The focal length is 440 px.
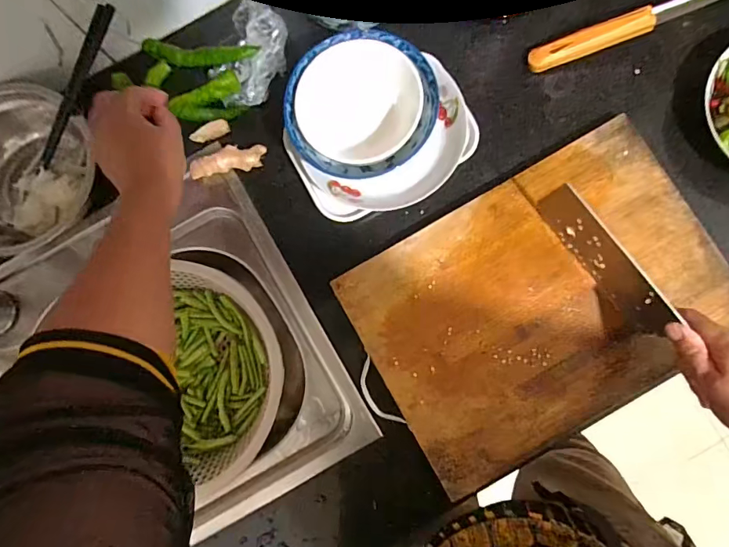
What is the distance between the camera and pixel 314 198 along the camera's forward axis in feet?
1.630

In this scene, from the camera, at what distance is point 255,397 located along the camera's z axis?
570 mm

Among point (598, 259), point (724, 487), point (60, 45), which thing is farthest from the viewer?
point (724, 487)

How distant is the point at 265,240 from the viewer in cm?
50.6

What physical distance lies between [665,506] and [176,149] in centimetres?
185.4

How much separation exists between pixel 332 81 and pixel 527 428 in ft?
1.348

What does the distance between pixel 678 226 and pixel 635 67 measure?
0.191 m

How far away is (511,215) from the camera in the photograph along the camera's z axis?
48.0 cm

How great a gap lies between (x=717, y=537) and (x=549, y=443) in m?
1.440

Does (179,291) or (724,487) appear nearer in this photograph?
(179,291)

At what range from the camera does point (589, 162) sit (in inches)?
18.98

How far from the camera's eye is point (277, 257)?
50.6cm

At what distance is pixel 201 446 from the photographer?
1.805 feet

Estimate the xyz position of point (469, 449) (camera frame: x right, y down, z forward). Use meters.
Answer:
(0.111, 0.185, 0.461)

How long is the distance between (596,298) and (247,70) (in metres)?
0.471

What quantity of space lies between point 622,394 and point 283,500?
1.253 feet

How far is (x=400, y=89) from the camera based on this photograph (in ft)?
1.462

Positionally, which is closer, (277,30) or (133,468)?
(133,468)

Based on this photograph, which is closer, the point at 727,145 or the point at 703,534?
the point at 727,145

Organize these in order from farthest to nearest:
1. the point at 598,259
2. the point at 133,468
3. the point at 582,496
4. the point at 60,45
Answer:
the point at 582,496, the point at 60,45, the point at 598,259, the point at 133,468

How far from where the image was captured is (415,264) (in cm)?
47.8

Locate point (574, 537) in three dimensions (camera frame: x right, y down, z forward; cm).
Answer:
(18.4, 23.1, 38.3)

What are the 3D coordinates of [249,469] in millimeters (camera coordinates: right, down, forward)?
(-129, 220, 493)
